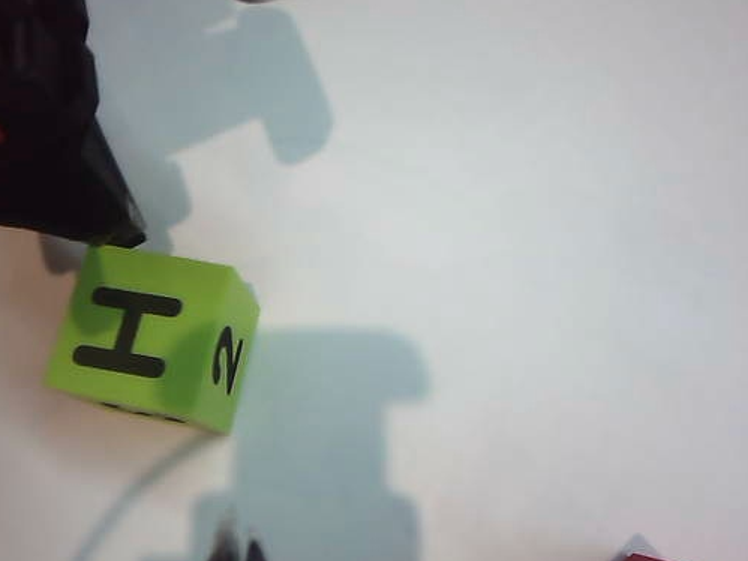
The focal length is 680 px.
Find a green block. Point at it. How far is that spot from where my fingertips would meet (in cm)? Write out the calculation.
Where the fingertips would meet: pixel (241, 556), depth ≈ 9.6 cm
Green block: pixel (158, 329), depth ≈ 21.6 cm
Forward = object depth - fingertip depth = 21.6 - 9.6 = 12.0 cm
Right of the fingertips ≈ -3.8 cm
Down from the fingertips ≈ -2.5 cm
Total distance = sqrt(forward^2 + right^2 + down^2) = sqrt(12.0^2 + (-3.8)^2 + (-2.5)^2) = 12.8 cm
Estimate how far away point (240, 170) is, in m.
0.291
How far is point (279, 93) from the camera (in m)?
0.301
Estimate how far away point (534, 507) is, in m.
0.243
